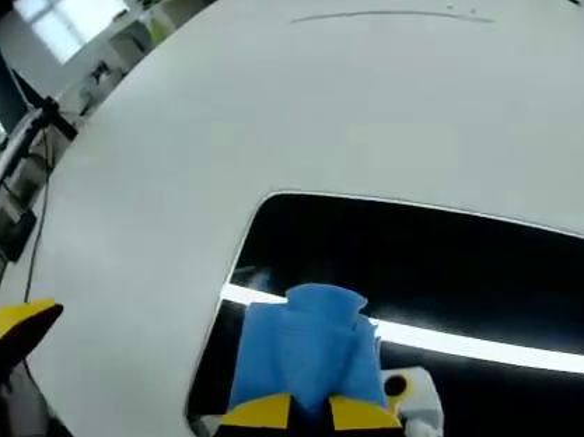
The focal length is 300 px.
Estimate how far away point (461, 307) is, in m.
0.13
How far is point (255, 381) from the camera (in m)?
0.11
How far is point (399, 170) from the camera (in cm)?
17.3
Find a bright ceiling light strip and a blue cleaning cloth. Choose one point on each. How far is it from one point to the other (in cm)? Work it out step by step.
Bright ceiling light strip: pixel (454, 345), depth ~ 12.0 cm
Blue cleaning cloth: pixel (308, 348), depth ~ 10.7 cm
Offset in the image plane ~ 6.9 cm
Depth offset = 12.0 - 10.7 = 1.3 cm
Total distance = sqrt(offset in the image plane**2 + depth offset**2) = sqrt(6.9**2 + 1.3**2) = 7.0 cm
